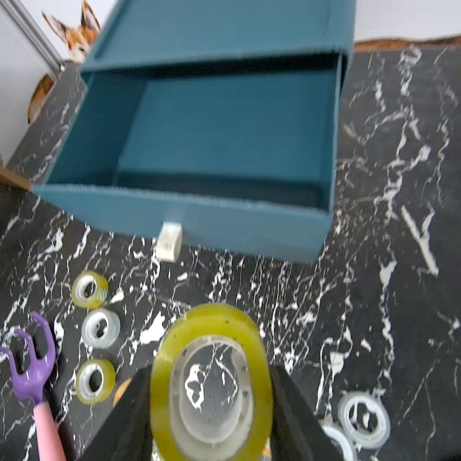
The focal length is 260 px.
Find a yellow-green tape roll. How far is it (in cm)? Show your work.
Pixel: (211, 322)
Endpoints: (150, 383), (270, 381)
Size in the image = √((270 − 150)² + (383 − 381)²) = 120 px
True size ≈ 3.8 cm
Distance = focal length × true size / size in the image = 260 × 3.8 / 120 = 8.2 cm
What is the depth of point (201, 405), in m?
0.292
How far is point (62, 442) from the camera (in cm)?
31.7
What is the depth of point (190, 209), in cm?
14.1
